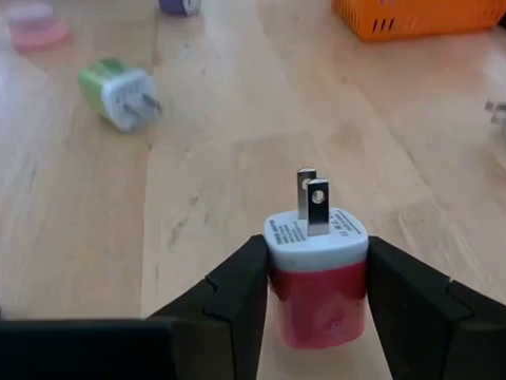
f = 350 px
Of the two sideways gaps around the green usb charger, is the gap to the left border the larger one? no
If the image is rotated 180 degrees, which side of the red charger plug does the green usb charger end up on: right or left? right
Is it correct to say that the green usb charger sits farther from the camera than the red charger plug? yes
Suppose a leash fixed at the camera lets a toy go as far as the red charger plug at most. Could the toy get to the green usb charger? no
Cutting away the image from the top down, is the red charger plug gone before the green usb charger? no
